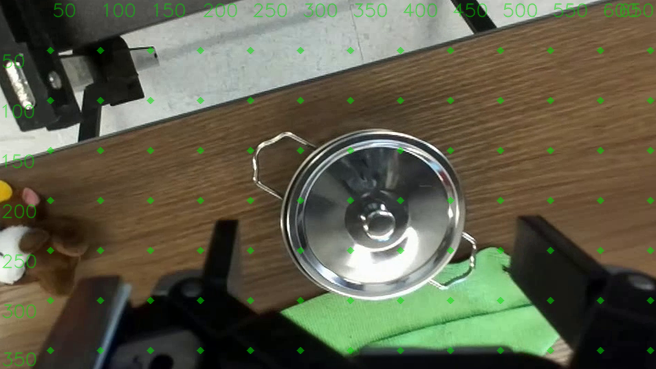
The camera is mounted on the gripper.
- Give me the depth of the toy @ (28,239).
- Depth: 27 cm.
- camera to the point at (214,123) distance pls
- It's roughly 29 cm from the lens.
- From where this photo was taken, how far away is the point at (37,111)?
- Its depth is about 20 cm.
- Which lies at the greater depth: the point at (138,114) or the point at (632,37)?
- The point at (138,114) is further.
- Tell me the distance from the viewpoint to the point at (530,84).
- Estimated at 30 cm.
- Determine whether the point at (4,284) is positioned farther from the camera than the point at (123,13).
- yes
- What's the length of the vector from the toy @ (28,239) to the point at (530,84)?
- Around 30 cm, point to point.
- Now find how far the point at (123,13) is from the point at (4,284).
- Estimated: 20 cm.
